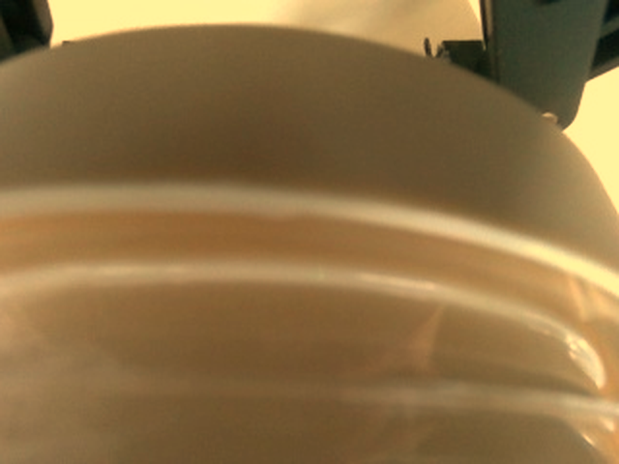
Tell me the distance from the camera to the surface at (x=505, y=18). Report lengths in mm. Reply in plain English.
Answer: The depth is 50 mm.
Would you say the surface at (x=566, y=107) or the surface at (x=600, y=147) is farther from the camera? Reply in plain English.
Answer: The surface at (x=600, y=147) is the farther one.
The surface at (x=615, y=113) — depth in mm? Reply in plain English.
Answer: Somewhere near 255 mm.
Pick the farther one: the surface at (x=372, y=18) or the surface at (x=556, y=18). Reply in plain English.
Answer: The surface at (x=372, y=18) sits farther back.
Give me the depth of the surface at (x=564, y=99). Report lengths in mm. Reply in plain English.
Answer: Approximately 62 mm.
